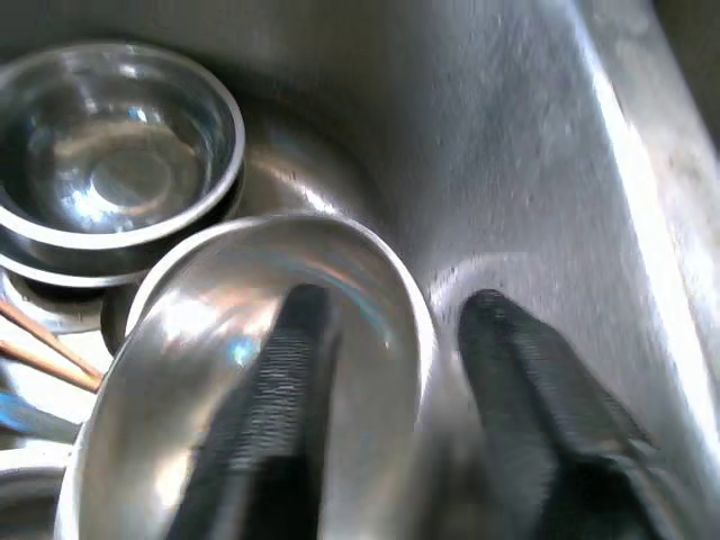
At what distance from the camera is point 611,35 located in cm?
15.8

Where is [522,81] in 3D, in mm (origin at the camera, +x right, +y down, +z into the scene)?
(56, -64, 158)

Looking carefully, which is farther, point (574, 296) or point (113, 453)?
point (113, 453)

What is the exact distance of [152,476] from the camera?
0.15 metres

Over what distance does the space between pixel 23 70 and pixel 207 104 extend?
11.4 cm

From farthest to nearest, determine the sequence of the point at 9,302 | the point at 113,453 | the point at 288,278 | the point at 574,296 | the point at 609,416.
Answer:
the point at 9,302 > the point at 288,278 > the point at 113,453 > the point at 574,296 > the point at 609,416

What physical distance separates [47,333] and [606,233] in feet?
0.95

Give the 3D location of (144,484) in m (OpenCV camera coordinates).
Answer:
(-0.071, 0.071, 0.148)

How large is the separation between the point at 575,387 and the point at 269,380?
4.5cm

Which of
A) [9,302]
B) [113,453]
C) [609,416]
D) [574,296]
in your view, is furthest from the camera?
[9,302]

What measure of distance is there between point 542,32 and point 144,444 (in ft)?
0.64

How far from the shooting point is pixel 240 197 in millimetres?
323

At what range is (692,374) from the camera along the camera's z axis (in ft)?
0.29

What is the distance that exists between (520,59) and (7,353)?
291 mm

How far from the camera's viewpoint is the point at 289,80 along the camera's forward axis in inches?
12.06

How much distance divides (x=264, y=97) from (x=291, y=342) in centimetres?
29.1

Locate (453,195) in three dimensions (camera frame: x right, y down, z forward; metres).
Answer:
(0.041, -0.031, 0.203)

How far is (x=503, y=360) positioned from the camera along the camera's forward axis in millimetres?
80

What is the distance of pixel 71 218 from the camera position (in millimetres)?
293

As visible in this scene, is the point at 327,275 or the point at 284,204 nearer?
the point at 327,275

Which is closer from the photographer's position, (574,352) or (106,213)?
(574,352)

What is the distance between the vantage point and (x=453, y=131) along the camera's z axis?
20.3cm

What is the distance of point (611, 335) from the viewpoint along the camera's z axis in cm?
10.3
